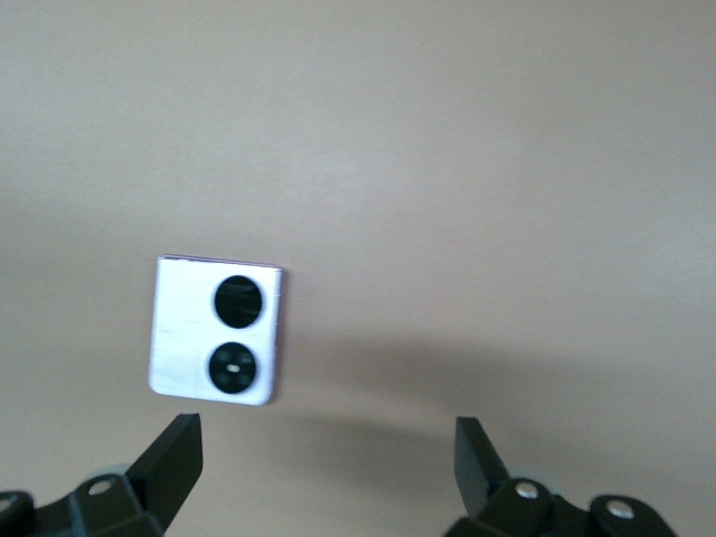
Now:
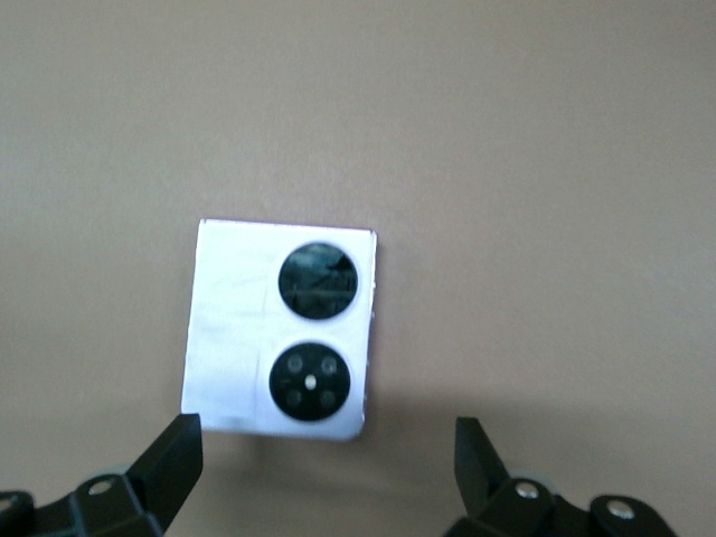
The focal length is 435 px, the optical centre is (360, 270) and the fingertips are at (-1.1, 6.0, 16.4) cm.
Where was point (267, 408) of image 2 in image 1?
[206, 384]
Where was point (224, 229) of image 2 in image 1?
[177, 264]
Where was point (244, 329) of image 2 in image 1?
[190, 332]
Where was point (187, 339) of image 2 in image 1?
[152, 335]
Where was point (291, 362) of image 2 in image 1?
[221, 355]
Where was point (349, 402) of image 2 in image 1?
[258, 381]
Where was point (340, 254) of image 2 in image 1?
[253, 285]
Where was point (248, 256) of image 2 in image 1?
[193, 283]
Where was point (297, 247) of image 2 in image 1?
[225, 278]
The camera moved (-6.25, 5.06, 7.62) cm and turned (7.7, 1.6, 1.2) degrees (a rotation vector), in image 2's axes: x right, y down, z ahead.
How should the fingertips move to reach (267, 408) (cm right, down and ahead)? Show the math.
Match in image 1: (206, 384)
Lens distortion: small
With the camera's turn undone = (206, 384) rotated by (-7.7, -1.6, -1.2) degrees = (188, 454)
Parallax in x = 188 - 267 = -79 px
Pixels from centre = 188 - 360 = -172 px
Depth = (focal length * move right - pixels from centre * move ahead) / parallax = (435 * (-6.25) - (-172) * 7.62) / (-79) = (-2718.75 - (-1310.64)) / (-79) = -1408.11 / (-79) = 17.8 cm
Right of the camera = (x - centre x) * depth / focal length = (267 - 360) * 17.8 / 435 = -3.8 cm
Down from the camera = (y - centre y) * depth / focal length = (408 - 270) * 17.8 / 435 = 5.6 cm
Offset = (right, down, depth) - fingertips = (-3.8, 5.6, 17.8) - (-1.1, 6.0, 16.4) = (-2.7, -0.4, 1.4) cm
Would the fingertips close on that exact spot? maybe
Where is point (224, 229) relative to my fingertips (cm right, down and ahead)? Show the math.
Match in image 1: (177, 264)
Lens distortion: small
With the camera's turn undone = (177, 264) rotated by (-7.7, -1.6, -1.2) degrees = (162, 327)
Parallax in y = 327 - 229 = 98 px
Pixels from centre = 327 - 270 = 57 px
Depth = (focal length * move down - pixels from centre * move ahead) / parallax = (435 * 5.06 - 57 * 7.62) / 98 = (2201.1 - 434.34) / 98 = 1766.76 / 98 = 18.0 cm
Right of the camera = (x - centre x) * depth / focal length = (224 - 360) * 18.0 / 435 = -5.6 cm
Down from the camera = (y - centre y) * depth / focal length = (229 - 270) * 18.0 / 435 = -1.7 cm
Offset = (right, down, depth) - fingertips = (-5.6, -1.7, 18.0) - (-1.1, 6.0, 16.4) = (-4.5, -7.7, 1.6) cm
Would the fingertips close on that exact spot? no
